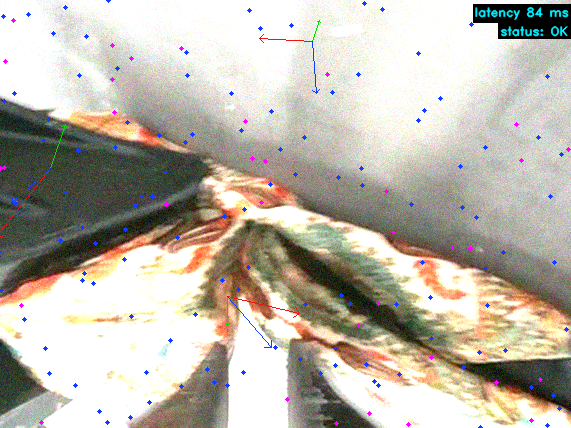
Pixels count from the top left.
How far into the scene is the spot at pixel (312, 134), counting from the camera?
12.5 centimeters

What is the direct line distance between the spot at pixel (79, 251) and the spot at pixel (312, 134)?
5.4 centimeters

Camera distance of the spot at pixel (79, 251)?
13.3 centimeters

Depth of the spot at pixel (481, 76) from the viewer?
9.3 centimeters

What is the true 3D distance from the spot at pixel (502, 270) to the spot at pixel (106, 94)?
10.7 centimeters

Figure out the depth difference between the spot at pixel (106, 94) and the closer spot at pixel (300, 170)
3.2 centimeters

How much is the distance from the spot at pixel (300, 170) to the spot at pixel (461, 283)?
4.2 centimeters

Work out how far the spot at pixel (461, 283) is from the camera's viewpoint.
11.2 centimeters

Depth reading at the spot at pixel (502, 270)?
11.5 centimeters

